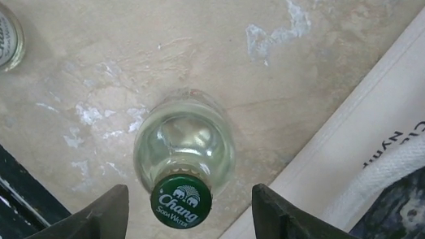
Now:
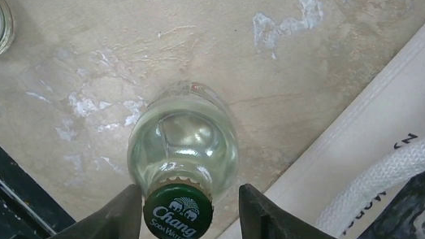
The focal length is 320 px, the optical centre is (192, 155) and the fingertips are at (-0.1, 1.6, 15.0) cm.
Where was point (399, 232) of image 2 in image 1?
[387, 222]
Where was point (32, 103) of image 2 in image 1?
[41, 113]
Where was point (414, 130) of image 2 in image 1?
[400, 128]
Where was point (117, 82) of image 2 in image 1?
[121, 91]
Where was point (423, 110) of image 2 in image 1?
[408, 110]
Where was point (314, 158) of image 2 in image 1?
[309, 158]
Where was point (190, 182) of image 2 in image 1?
[191, 173]
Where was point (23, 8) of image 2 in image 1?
[34, 26]
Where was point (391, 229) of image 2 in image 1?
[380, 220]
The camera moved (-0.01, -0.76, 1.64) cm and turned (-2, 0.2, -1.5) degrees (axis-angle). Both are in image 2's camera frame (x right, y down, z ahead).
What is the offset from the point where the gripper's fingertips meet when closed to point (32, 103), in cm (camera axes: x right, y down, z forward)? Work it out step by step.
In image 1: (41, 113)
Lens distortion: small
With the camera's turn undone = (41, 113) rotated by (2, -0.2, 1.5) degrees = (40, 98)
Parallax in x = 40 - 32 = 8 px, too small to triangulate
Depth by eye: about 27.8 cm
Right of the camera: about -14.1 cm
Down from the camera: about -4.5 cm
From the fingertips = (right, down, depth) - fingertips = (-14.1, -4.5, 27.8) - (-0.1, 1.6, 15.0) = (-14.0, -6.1, 12.8) cm
Between the fingers? no
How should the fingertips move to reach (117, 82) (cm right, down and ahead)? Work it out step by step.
In image 1: (121, 91)
Lens distortion: small
With the camera's turn undone = (121, 91) rotated by (2, -0.2, 1.5) degrees = (121, 77)
Parallax in y = 77 - 82 = -5 px, too small to triangulate
Depth by eye: about 27.1 cm
Right of the camera = (x - centre x) * depth / focal length = (117 - 192) * 27.1 / 320 = -6.4 cm
Down from the camera = (y - centre y) * depth / focal length = (82 - 155) * 27.1 / 320 = -6.2 cm
From the fingertips = (right, down, depth) - fingertips = (-6.4, -6.2, 27.1) - (-0.1, 1.6, 15.0) = (-6.3, -7.8, 12.1) cm
Between the fingers? no
